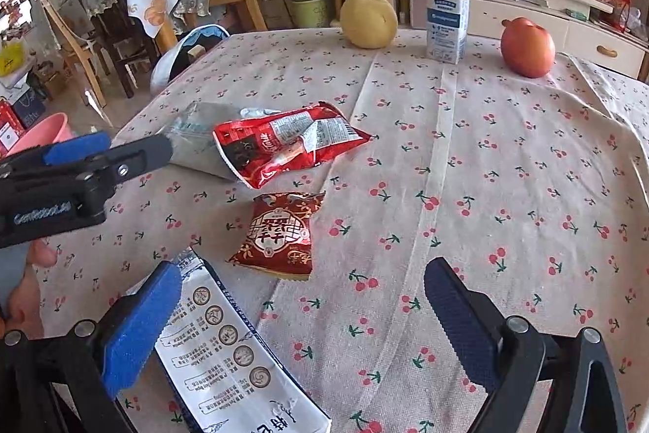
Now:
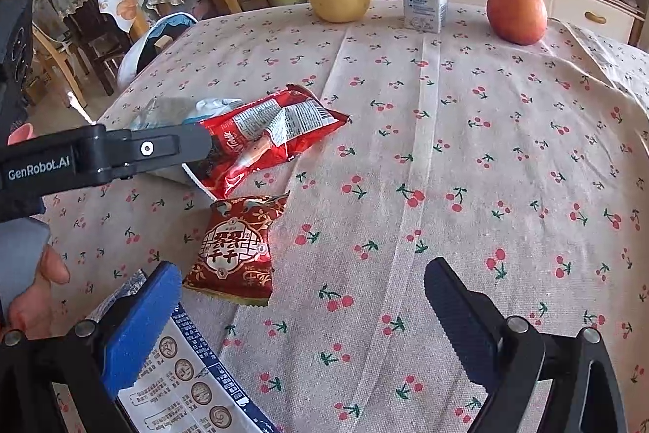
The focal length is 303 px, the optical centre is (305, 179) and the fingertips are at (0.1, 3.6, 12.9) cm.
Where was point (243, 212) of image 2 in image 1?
[287, 204]
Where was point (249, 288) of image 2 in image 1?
[293, 266]
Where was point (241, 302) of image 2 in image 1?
[284, 277]
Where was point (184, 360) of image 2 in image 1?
[229, 325]
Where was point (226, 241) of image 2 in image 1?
[273, 225]
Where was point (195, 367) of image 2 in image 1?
[240, 332]
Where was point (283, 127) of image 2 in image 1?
[315, 137]
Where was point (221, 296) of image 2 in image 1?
[266, 272]
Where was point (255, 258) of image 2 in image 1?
[298, 241]
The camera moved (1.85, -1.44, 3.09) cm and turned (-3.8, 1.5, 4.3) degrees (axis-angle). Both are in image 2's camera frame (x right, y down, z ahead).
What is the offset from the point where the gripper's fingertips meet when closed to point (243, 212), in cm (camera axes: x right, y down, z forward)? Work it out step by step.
Same point in image 1: (287, 204)
Lens distortion: small
Corrected for the turn = (287, 204) rotated by (3.8, -1.5, -4.3) degrees = (280, 185)
Shift in x = 280 - 243 = 37 px
Pixels from centre = 280 - 305 = -25 px
Depth = (focal length * move right - pixels from centre * move ahead) / shift = (303 * 1.85 - (-25) * 3.09) / 37 = (560.55 - (-77.25)) / 37 = 637.8 / 37 = 17.2 cm
Right of the camera ~ -3.6 cm
Down from the camera ~ 2.0 cm
From the fingertips = (right, down, depth) - fingertips = (-3.6, 2.0, 17.2) - (0.1, 3.6, 12.9) = (-3.7, -1.6, 4.3) cm
Would the fingertips close on that exact spot? no
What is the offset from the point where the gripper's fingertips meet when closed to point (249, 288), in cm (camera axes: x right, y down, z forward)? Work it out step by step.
Same point in image 1: (293, 266)
Lens distortion: too large to triangulate
Estimated depth ~ 13.6 cm
Right of the camera ~ -2.6 cm
Down from the camera ~ 5.2 cm
From the fingertips = (right, down, depth) - fingertips = (-2.6, 5.2, 13.6) - (0.1, 3.6, 12.9) = (-2.7, 1.6, 0.7) cm
Would the fingertips close on that exact spot? maybe
